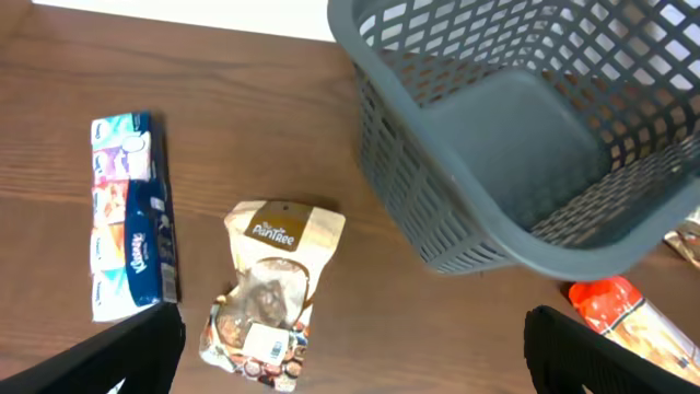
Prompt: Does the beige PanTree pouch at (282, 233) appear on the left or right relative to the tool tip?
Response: left

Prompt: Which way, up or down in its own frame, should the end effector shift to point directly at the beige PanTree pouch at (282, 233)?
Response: down

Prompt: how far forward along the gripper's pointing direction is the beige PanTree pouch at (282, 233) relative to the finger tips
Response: 30 cm

